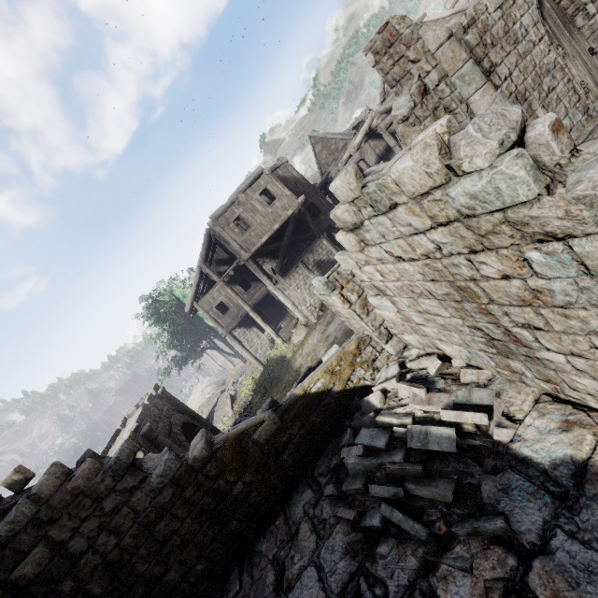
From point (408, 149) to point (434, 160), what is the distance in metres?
1.00

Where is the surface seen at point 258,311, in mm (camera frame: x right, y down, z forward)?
(-3800, 1179, 27953)

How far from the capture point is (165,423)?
525 inches

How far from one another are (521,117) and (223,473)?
7483mm

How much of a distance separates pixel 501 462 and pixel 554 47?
11.4 meters

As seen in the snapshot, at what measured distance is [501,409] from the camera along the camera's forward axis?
4.66 meters

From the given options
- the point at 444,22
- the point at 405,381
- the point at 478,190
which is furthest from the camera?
the point at 444,22

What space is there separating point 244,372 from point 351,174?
30.7 m

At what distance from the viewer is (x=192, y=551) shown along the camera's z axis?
6.43 meters

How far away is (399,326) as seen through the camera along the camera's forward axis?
6703 millimetres

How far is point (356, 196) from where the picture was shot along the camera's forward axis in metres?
3.79

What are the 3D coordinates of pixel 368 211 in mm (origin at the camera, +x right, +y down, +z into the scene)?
(918, -1152, 3943)

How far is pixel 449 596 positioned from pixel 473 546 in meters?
0.62

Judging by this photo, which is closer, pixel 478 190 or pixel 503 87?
pixel 478 190

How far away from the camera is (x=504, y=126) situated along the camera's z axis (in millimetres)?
2271

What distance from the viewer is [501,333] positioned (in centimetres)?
400

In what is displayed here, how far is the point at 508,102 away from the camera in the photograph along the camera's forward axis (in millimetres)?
4949

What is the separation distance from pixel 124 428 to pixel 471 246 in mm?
16865

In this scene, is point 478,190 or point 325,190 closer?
point 478,190

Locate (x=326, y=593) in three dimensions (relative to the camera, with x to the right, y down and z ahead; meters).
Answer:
(0.44, 4.66, 4.72)

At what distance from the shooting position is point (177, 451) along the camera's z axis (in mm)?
11367

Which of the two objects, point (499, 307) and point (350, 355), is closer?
point (499, 307)

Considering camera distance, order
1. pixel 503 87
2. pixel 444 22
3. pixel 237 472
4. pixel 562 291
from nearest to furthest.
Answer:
pixel 562 291
pixel 237 472
pixel 503 87
pixel 444 22
